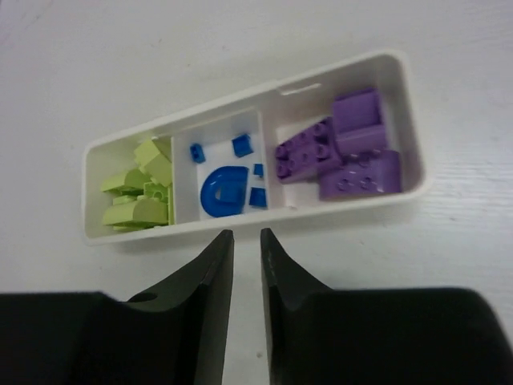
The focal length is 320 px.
[request] In the direction the gripper is pointing, how far off is the purple bricks located at (345, 156)?
[A] 7.8 centimeters [B] 4.9 centimeters [C] 12.3 centimeters
[reply] A
[request] Where does the purple bricks located at (345, 156) sit, left or right, with respect to the gripper?
[A] right [B] left
[reply] A
